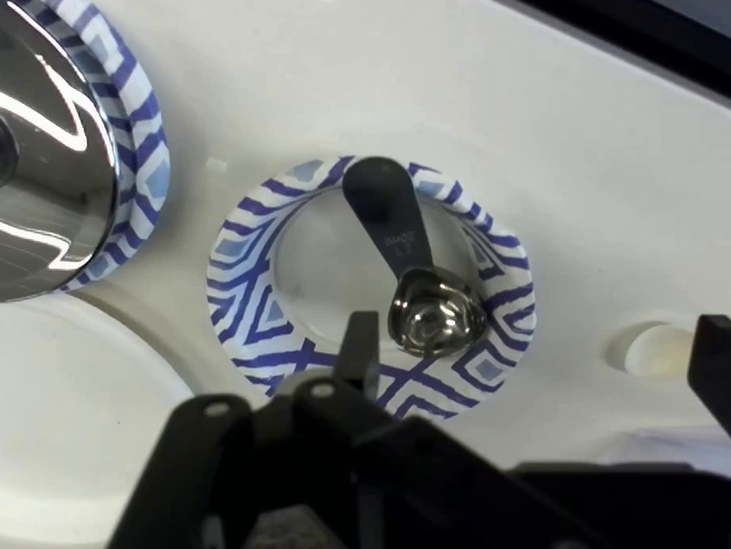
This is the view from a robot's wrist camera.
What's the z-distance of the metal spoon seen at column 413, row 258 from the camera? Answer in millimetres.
256 mm.

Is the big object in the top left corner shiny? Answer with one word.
Yes

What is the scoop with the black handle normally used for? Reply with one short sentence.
It is normally used for scooping and measuring ingredients.

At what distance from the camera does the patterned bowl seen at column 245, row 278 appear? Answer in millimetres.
278 mm.

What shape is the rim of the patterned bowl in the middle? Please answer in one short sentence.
The rim of the bowl is round.

